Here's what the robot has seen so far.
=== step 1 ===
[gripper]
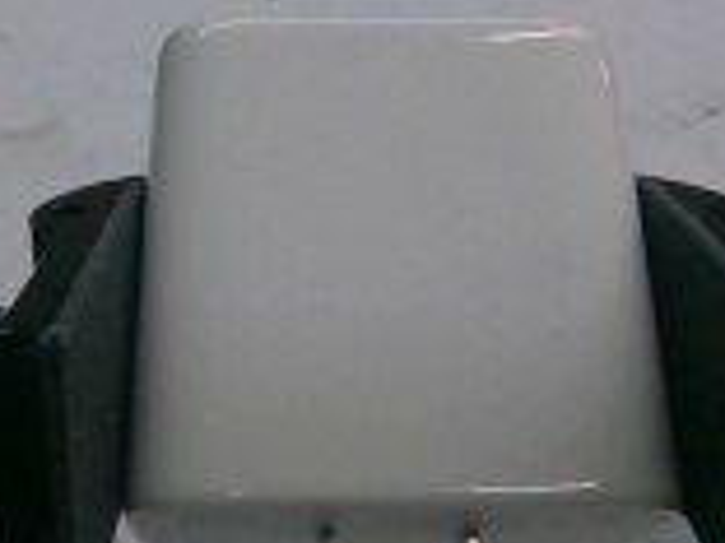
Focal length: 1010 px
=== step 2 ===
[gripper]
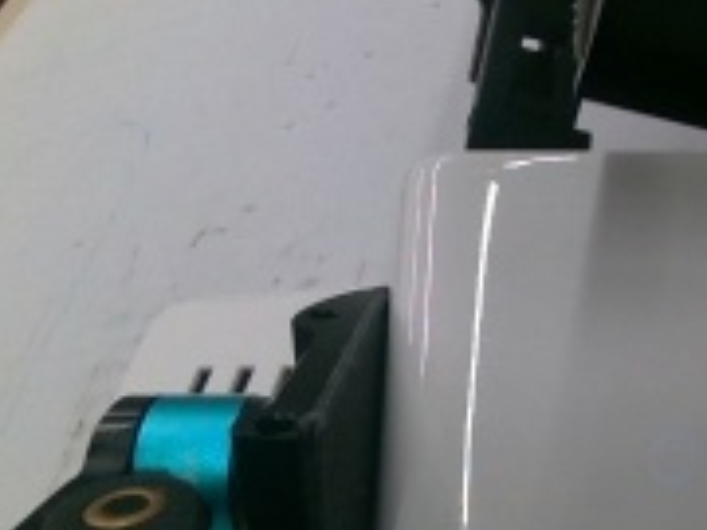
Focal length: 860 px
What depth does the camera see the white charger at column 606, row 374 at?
Somewhere near 8.0 cm.
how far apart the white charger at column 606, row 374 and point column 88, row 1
roughly 53.5 cm
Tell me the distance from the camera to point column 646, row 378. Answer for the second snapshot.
Roughly 7.9 cm.
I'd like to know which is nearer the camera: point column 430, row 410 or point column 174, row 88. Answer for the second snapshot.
That's point column 430, row 410.
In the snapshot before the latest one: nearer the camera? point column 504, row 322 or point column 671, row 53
Point column 504, row 322, I think.
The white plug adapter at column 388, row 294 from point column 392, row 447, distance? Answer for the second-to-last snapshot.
My estimate is 1.5 cm.
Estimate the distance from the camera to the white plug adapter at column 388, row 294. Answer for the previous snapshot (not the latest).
The camera is 9.7 cm from the white plug adapter at column 388, row 294.
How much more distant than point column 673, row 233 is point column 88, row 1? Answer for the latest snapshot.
Point column 88, row 1 sits 47.2 cm further back.
